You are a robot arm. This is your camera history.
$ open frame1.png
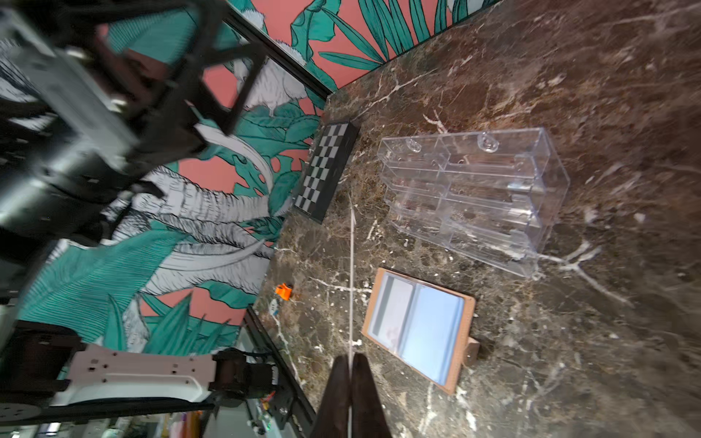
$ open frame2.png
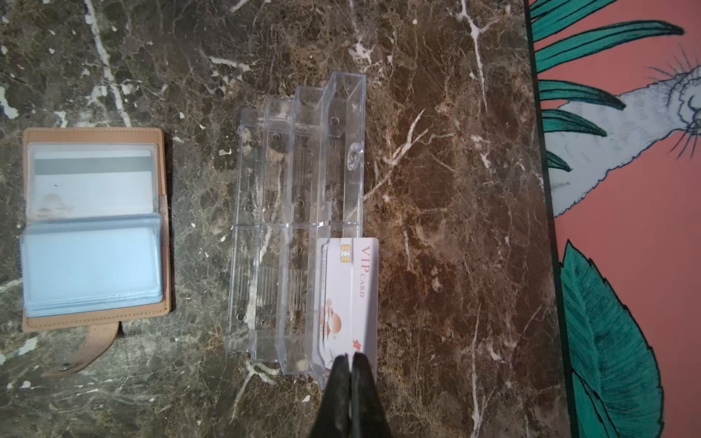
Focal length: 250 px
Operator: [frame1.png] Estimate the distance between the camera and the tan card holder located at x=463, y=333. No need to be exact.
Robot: 28 cm
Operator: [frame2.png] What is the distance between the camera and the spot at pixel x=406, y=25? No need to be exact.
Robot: 30 cm
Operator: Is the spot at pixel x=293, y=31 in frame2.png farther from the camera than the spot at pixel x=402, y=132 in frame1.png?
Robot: no
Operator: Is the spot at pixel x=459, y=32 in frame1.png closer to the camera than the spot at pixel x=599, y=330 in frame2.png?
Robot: no
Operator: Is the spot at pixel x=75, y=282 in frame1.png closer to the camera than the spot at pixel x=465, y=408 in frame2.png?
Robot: no
